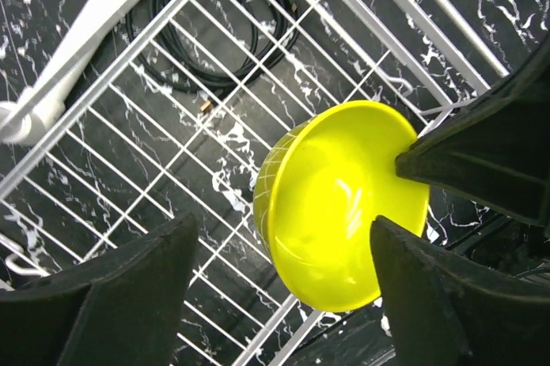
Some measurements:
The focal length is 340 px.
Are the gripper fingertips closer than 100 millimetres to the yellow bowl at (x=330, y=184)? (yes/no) Yes.
